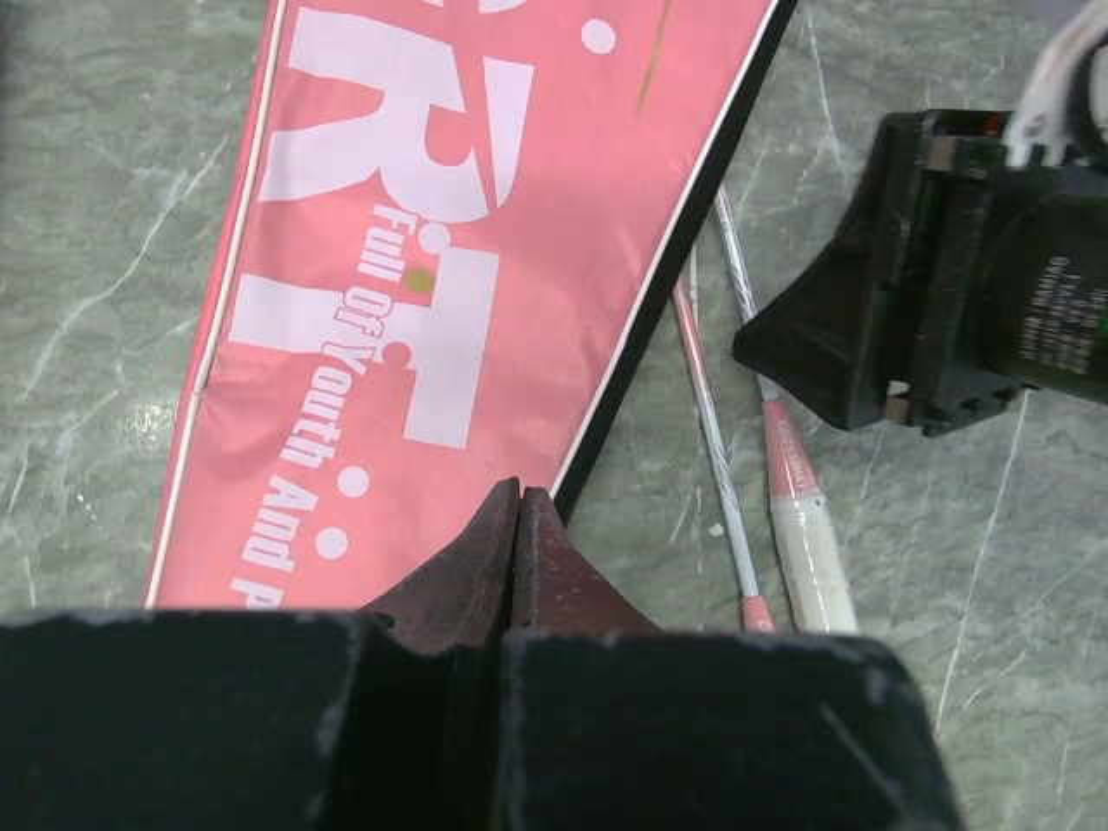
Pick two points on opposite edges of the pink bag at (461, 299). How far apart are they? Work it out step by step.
Real size ≈ 17.9 cm
Edge pixels: (220, 245), (647, 342)
Size in the image = √((647 - 220)² + (342 - 245)²) = 438 px
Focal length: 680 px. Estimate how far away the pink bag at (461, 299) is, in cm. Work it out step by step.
Depth = focal length · real size / size in the image = 680 · 17.9 / 438 = 27.8 cm
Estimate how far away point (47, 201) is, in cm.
26.8
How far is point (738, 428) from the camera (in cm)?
31.9
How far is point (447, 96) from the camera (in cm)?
28.8
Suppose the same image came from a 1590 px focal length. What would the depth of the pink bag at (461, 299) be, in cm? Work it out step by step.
Depth = focal length · real size / size in the image = 1590 · 17.9 / 438 = 65.0 cm
